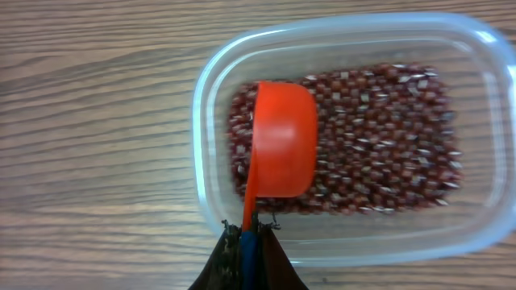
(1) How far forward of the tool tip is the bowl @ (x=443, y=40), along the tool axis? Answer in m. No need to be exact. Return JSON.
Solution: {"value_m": 0.07}
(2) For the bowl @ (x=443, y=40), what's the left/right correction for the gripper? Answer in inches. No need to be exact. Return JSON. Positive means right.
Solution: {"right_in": 4}
